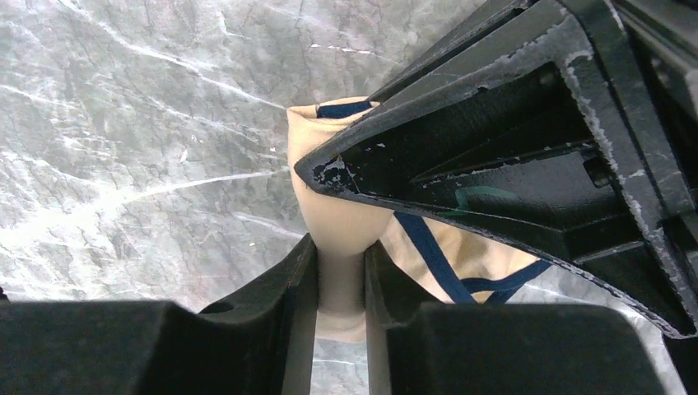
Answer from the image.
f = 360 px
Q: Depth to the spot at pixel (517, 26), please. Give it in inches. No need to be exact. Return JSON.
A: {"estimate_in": 3}
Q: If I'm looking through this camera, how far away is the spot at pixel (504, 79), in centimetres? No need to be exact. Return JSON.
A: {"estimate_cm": 7}
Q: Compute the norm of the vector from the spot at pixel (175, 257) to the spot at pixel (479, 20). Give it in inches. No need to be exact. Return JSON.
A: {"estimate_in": 6}
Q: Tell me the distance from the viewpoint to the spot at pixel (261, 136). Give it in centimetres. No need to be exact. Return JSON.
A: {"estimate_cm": 13}
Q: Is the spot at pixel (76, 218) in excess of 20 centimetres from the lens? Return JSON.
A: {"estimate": false}
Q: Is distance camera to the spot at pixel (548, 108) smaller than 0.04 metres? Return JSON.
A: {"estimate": false}
